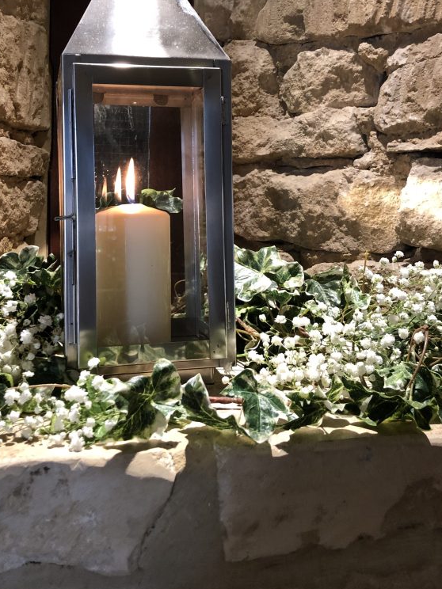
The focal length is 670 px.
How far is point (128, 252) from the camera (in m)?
0.86
